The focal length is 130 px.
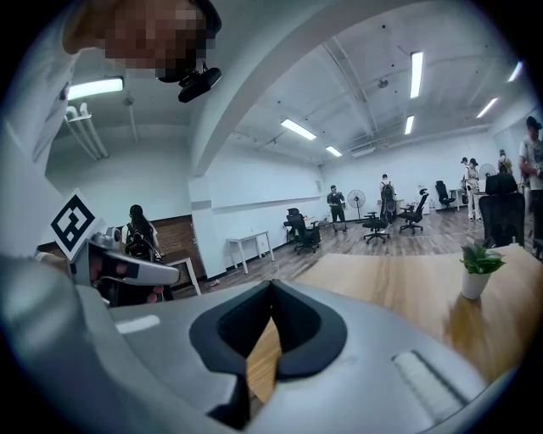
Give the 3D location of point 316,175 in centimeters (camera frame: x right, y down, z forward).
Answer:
(205.1, -187.0, 557.7)

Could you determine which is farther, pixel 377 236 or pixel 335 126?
pixel 335 126

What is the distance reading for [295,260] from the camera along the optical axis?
267.1cm

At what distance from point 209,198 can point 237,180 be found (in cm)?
98.8

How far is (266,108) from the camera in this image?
2277 mm

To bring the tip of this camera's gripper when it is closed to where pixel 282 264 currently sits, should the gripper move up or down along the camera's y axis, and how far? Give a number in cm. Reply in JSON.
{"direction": "down", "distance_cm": 98.1}

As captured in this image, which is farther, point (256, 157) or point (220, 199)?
point (256, 157)

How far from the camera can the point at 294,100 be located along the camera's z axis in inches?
84.70

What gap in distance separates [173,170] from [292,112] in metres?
2.924

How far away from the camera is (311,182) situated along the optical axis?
5264 millimetres

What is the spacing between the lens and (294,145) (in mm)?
4138

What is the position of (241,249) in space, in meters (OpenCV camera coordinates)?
(-0.592, 0.654, 2.395)

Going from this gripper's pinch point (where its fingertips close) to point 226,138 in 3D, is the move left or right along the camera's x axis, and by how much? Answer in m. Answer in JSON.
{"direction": "left", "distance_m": 0.554}

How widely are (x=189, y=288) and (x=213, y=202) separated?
6.037 feet

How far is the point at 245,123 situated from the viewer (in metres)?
2.579

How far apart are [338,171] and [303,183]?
2.063 metres

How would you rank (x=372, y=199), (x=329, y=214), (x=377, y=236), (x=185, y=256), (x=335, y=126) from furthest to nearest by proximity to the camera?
(x=329, y=214) → (x=372, y=199) → (x=335, y=126) → (x=377, y=236) → (x=185, y=256)

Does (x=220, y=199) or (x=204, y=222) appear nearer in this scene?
(x=204, y=222)

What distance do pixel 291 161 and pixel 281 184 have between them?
3.959ft

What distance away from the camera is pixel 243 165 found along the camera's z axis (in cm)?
318.8

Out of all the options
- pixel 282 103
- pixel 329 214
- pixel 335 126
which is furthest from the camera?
pixel 329 214

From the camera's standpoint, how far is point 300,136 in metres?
3.613

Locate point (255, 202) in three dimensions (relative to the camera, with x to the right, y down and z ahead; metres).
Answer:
(-0.425, -0.372, 3.345)

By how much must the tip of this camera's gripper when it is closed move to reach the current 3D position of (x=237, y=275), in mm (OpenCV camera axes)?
(-675, 1156, 2279)

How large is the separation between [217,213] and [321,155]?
5104mm

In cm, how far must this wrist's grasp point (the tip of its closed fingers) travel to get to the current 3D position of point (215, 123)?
158.5

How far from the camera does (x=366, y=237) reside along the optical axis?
113.52 inches
